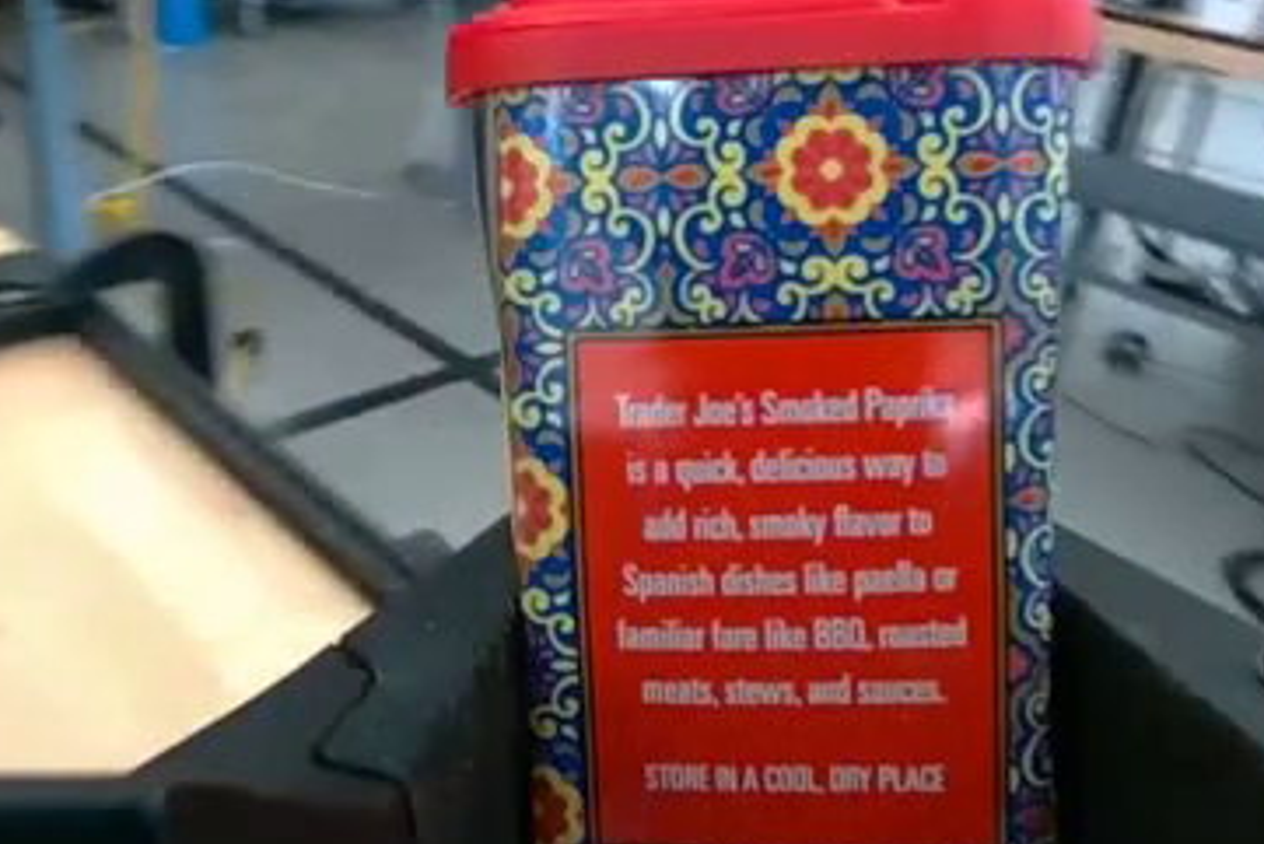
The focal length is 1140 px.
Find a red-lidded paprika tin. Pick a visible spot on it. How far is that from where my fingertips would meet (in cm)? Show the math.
Where the fingertips would meet: at (755, 544), depth ≈ 10.9 cm
Red-lidded paprika tin: at (775, 134), depth ≈ 7.3 cm
Forward = object depth − fingertip depth = 7.3 − 10.9 = -3.6 cm
Right of the fingertips ≈ -0.2 cm
Down from the fingertips ≈ -3.2 cm
Total distance = √(forward² + right² + down²) = √((-3.6)² + (-0.2)² + (-3.2)²) = 4.8 cm
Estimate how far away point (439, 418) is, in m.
2.208
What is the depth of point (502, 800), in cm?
7.9
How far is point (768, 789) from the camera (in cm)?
7.7
